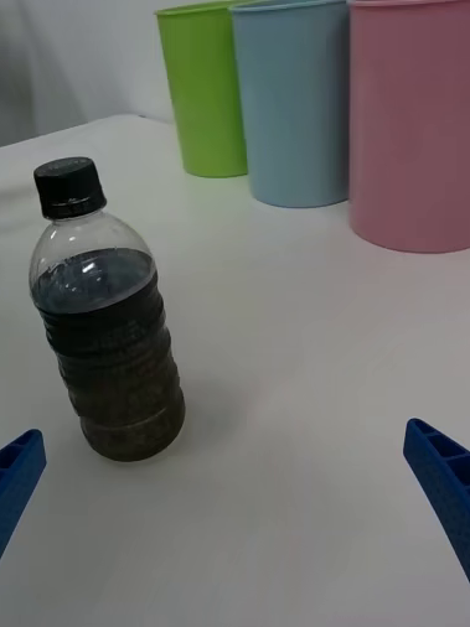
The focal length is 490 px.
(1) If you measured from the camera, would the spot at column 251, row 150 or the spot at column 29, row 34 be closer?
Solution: The spot at column 251, row 150
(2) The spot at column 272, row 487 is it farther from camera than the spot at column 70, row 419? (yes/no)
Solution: No
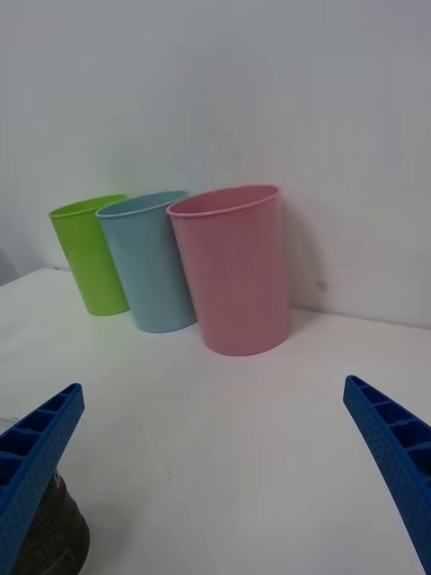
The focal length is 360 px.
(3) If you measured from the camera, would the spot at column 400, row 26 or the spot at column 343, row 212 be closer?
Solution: The spot at column 400, row 26
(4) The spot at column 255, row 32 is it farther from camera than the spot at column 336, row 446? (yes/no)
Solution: Yes
